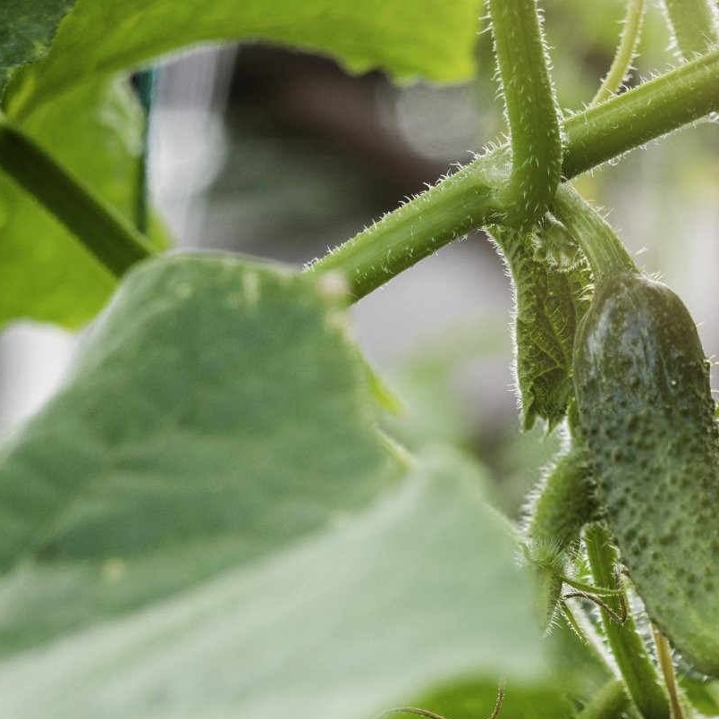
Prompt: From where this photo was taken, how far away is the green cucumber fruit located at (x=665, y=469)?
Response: 0.268 m

